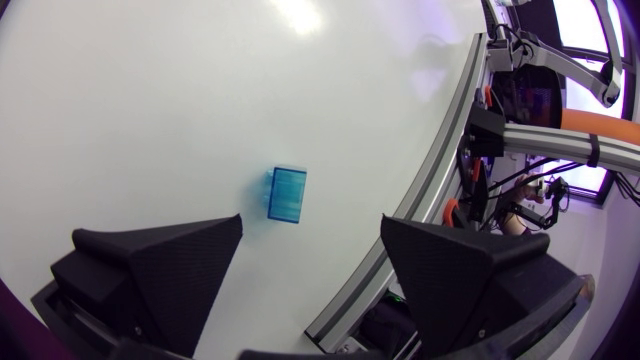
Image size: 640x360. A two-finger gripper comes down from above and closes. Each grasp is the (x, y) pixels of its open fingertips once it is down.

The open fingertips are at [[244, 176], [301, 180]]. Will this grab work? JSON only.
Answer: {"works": true}

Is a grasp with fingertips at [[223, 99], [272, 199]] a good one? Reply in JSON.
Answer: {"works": false, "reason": "finger_hits_object"}

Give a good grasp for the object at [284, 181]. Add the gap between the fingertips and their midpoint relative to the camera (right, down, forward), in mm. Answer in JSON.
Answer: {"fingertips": [[222, 192], [314, 185]], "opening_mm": 68, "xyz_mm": [-26, 18, 151]}

